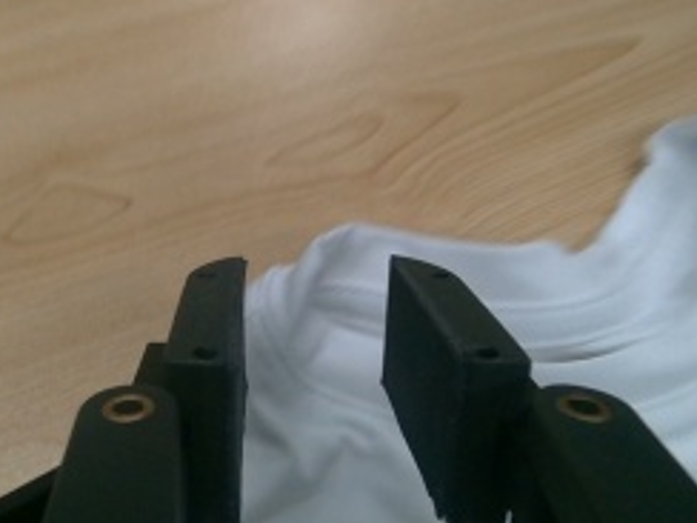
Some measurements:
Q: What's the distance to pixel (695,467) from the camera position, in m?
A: roughly 0.147 m
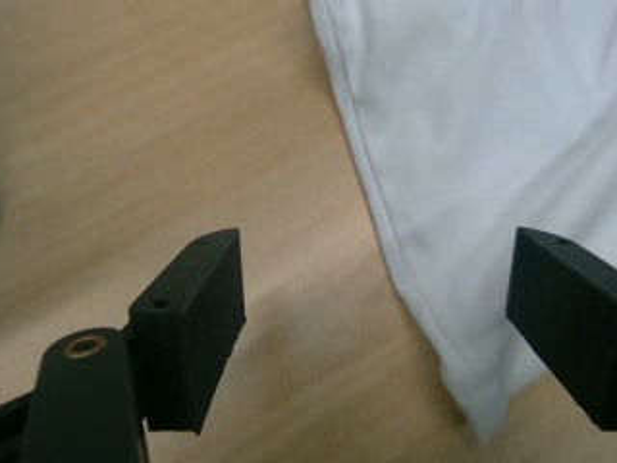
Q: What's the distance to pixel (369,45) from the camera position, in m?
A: roughly 0.166 m
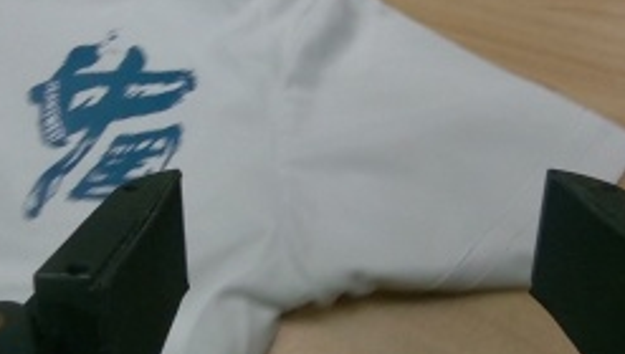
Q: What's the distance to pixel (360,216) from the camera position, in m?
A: roughly 0.176 m
